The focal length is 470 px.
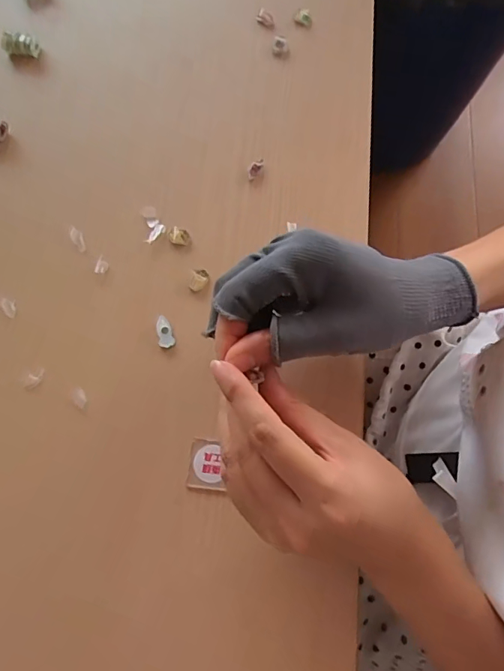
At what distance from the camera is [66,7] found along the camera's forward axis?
0.41 metres

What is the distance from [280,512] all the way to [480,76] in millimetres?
987

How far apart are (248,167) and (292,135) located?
48 mm

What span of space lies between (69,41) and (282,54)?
0.589ft

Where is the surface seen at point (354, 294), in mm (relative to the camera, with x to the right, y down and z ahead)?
(52, -21, 236)

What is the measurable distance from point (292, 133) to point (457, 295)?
0.19 m

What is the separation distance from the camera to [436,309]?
25.2cm

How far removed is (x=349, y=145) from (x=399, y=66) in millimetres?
582

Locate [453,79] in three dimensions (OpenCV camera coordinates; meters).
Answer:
(0.373, -0.474, 0.864)

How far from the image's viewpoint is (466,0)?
0.65m

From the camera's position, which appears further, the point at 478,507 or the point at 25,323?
the point at 25,323

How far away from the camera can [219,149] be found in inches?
14.23

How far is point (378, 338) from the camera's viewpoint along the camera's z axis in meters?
0.24

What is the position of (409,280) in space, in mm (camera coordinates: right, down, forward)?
(84, -30, 250)

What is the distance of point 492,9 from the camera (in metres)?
0.71

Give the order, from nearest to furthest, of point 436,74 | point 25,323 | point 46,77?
point 25,323 < point 46,77 < point 436,74

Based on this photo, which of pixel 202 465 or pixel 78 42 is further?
pixel 78 42

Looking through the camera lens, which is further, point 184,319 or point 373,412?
point 373,412

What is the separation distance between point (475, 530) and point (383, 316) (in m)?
0.16

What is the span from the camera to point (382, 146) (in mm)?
1033

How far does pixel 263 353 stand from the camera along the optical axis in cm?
23.7

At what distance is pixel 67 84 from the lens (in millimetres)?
381

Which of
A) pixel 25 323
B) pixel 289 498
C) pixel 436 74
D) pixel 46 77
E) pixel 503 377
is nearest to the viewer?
pixel 289 498
